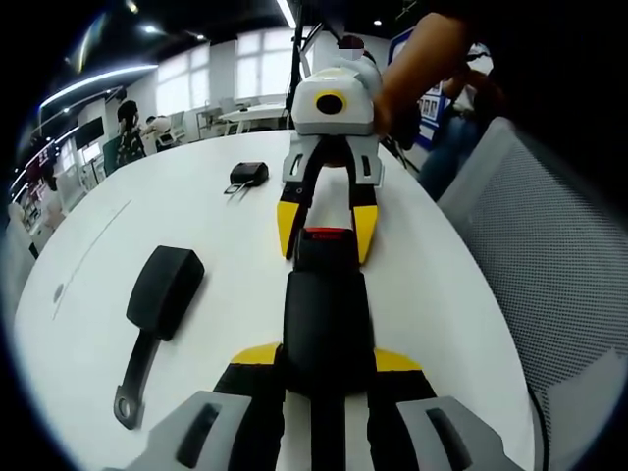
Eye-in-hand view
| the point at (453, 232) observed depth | 22.3 cm. |
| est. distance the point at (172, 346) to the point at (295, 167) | 19.1 cm. |
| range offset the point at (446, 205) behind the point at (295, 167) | 7.9 cm. |
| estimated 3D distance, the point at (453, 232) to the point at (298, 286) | 20.7 cm. |
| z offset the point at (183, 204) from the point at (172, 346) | 13.7 cm. |
